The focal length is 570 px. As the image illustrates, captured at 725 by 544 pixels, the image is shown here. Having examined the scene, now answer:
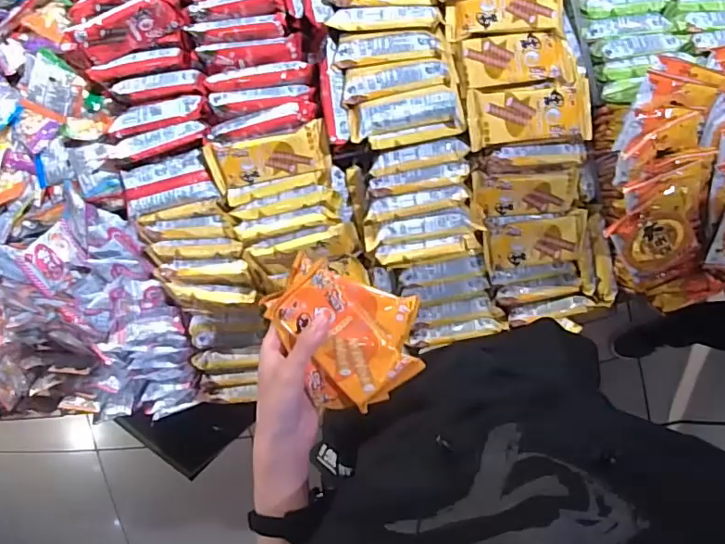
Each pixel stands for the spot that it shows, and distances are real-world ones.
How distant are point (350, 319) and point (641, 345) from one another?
1314mm

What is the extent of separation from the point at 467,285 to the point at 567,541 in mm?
486

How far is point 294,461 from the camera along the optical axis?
1.629 ft

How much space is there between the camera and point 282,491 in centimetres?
49.0

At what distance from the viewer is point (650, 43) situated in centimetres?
58.2

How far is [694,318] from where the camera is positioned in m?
1.42

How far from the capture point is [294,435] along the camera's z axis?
497 mm

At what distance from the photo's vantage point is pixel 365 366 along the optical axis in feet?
1.66

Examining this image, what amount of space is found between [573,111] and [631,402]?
1276 mm

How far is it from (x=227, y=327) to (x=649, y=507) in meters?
0.59

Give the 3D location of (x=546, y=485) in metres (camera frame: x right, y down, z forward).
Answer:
(0.119, 0.148, 0.352)

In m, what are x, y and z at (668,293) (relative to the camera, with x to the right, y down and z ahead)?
(0.409, 0.038, 0.685)

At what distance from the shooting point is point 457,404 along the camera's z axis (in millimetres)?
523

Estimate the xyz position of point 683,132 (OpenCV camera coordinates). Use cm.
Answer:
(37.1, -15.6, 56.6)

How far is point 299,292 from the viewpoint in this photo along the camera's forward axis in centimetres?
50.5

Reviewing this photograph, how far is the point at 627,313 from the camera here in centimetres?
150.3

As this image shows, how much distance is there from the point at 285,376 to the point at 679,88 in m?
0.52
